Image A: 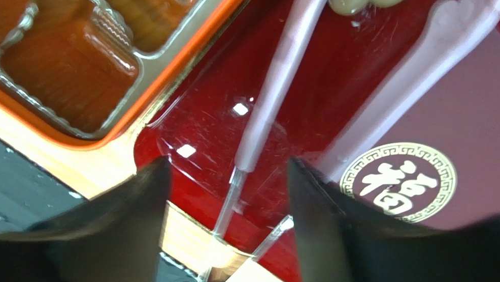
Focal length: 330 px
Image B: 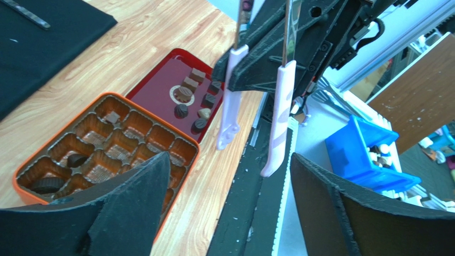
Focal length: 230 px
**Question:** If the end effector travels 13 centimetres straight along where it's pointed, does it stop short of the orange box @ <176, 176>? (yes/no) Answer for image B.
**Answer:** no

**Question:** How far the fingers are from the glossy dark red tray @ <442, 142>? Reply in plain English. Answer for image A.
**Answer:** About 10.1 centimetres.

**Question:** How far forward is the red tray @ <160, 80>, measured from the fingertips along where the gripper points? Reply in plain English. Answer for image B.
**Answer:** It's 32.3 centimetres.

